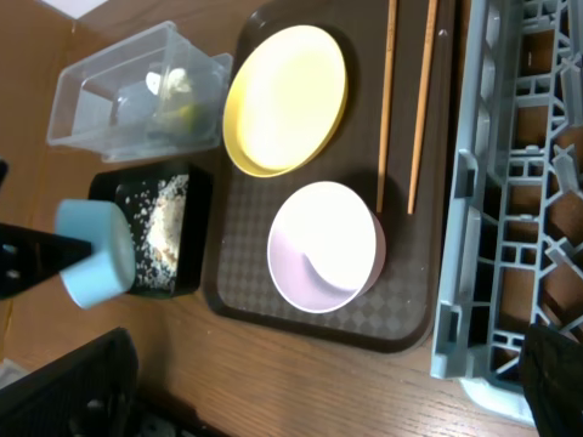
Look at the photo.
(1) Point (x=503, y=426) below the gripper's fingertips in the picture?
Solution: Yes.
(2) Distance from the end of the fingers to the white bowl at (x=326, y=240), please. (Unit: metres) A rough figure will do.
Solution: 0.30m.
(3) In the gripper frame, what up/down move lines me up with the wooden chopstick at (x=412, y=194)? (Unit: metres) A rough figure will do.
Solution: 0.06m down.
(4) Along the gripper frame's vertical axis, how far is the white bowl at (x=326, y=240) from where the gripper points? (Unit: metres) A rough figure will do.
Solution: 0.12m down.
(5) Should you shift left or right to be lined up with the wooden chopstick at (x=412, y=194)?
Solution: Right.
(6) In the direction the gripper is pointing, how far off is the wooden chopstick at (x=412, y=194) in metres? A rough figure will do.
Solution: 0.26m.
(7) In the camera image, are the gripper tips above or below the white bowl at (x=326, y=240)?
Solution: Below.
